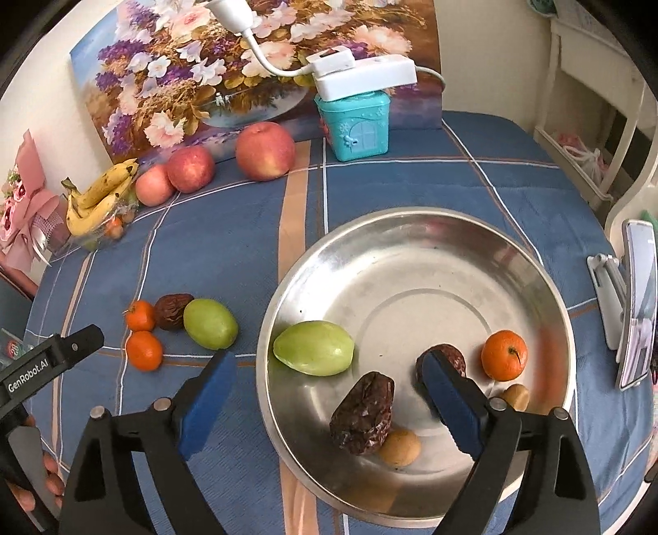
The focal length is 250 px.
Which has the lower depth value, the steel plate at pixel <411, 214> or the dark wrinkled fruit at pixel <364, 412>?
the dark wrinkled fruit
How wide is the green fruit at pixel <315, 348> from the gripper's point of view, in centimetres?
3.6 centimetres
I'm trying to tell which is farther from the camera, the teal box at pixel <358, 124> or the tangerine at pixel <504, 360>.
the teal box
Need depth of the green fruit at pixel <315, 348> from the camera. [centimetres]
14.9 centimetres
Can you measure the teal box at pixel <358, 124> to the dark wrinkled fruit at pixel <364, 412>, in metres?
0.279 metres
